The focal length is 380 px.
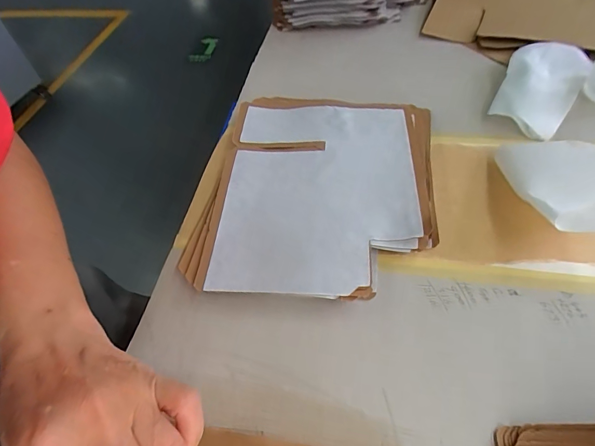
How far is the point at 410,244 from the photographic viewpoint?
0.32m

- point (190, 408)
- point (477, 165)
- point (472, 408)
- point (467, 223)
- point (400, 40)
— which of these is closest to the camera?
point (190, 408)

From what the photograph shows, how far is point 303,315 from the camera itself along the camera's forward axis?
0.983 ft

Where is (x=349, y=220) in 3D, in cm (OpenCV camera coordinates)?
(4.7, -0.2, 33.6)

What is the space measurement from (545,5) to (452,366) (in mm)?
677

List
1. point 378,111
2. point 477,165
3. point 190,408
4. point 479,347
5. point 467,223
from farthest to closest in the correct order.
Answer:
point 378,111, point 477,165, point 467,223, point 479,347, point 190,408

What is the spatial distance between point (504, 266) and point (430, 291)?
0.07m

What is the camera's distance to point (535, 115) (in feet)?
1.50

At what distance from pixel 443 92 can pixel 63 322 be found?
0.56 m

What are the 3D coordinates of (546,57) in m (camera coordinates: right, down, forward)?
(0.297, -0.195, 0.455)

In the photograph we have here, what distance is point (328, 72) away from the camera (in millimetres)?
607

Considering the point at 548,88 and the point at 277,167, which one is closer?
the point at 277,167

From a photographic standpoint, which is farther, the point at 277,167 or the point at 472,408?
the point at 277,167

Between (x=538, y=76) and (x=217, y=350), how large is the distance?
0.45 metres

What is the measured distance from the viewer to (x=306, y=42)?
588 millimetres

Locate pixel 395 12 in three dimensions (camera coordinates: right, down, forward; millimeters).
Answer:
(149, -315, 587)

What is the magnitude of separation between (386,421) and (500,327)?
11.4 cm

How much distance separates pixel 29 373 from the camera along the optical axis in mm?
217

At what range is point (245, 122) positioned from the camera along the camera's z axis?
43.0cm

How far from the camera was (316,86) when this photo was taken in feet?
2.03

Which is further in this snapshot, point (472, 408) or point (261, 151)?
point (261, 151)

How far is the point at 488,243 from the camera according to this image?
0.33 meters

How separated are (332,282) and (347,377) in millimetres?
71
